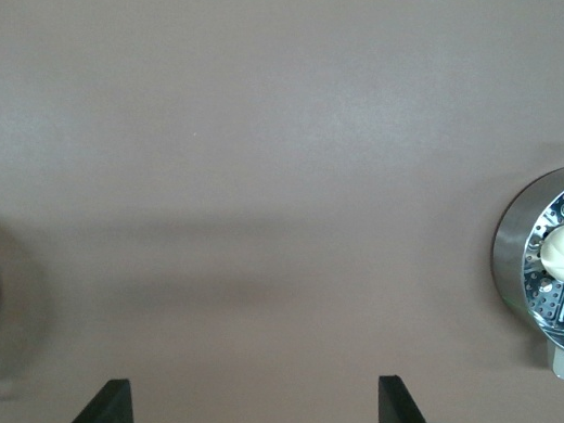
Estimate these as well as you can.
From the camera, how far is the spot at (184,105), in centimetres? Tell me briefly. Along the camera's viewing axis, the spot at (184,105) is 55.7 cm out.
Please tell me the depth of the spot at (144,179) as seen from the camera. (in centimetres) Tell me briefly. The camera is separated from the spot at (144,179) by 57.1 cm.
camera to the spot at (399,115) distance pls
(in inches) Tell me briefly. The estimated depth of the spot at (399,115) from the camera is 21.4 in.
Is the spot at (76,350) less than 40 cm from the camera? No.
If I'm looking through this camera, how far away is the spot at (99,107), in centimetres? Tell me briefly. The spot at (99,107) sits 56.3 cm from the camera.
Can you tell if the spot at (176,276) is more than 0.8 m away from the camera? No.
